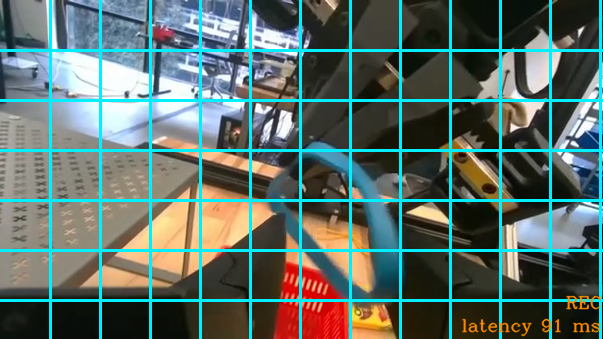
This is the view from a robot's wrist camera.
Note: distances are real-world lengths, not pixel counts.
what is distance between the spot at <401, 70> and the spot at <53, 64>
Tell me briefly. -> About 5396mm.
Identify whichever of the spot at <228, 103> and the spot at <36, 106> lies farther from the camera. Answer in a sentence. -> The spot at <228, 103> is deeper.
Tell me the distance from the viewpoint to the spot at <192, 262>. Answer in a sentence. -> I'd say 406mm.
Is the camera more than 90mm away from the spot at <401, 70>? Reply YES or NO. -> YES
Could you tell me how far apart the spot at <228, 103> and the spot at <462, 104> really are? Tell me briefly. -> Roughly 4324mm in a straight line.
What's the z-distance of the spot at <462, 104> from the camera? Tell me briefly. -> Maybe 122mm.
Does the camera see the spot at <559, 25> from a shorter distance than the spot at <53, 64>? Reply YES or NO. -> YES
